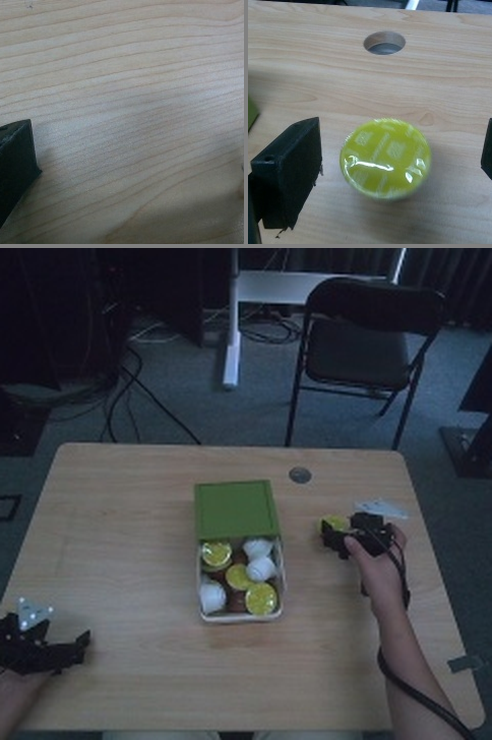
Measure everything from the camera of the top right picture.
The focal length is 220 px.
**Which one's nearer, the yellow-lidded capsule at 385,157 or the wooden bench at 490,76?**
The yellow-lidded capsule is nearer the lens.

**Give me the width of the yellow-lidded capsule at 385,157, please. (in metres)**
Just about 0.049 metres.

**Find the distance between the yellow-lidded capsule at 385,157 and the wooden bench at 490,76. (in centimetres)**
My estimate is 15.5 centimetres.

